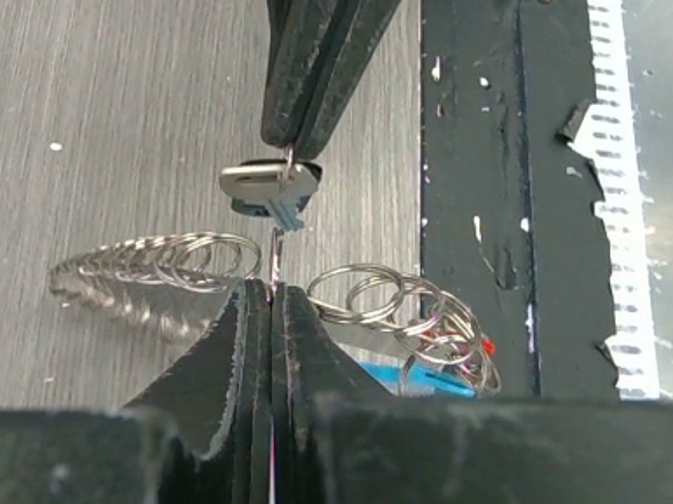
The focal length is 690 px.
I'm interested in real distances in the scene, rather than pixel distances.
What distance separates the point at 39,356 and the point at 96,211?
7.3 centimetres

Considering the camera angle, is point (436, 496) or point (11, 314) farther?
point (11, 314)

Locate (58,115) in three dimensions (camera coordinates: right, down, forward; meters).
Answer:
(-0.141, -0.069, 0.333)

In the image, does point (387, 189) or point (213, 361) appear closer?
point (213, 361)

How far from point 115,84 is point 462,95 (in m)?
0.190

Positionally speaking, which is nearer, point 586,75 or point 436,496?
point 436,496

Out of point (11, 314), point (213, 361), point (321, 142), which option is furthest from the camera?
point (11, 314)

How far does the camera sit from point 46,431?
3.3cm

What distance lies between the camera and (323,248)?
34.6cm

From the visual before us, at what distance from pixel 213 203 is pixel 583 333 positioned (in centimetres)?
20.1

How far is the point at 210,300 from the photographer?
0.536 ft

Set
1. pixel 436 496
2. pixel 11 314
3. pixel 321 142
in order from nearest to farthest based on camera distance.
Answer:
pixel 436 496, pixel 321 142, pixel 11 314

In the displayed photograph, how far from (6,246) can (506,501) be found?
0.324 meters

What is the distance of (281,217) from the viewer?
0.184 metres

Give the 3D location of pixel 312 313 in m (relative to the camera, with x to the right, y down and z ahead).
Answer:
(-0.004, 0.011, 0.122)

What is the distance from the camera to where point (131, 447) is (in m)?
0.033

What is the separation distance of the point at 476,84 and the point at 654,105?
4.35 inches

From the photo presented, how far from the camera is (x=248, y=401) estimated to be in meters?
0.084

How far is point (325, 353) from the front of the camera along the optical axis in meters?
0.102

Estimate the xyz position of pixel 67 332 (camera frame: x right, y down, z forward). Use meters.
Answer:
(-0.124, 0.037, 0.309)

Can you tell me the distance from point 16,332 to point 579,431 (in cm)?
31.3

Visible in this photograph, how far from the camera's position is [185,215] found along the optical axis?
33.5 centimetres

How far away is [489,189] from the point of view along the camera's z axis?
37.5 centimetres
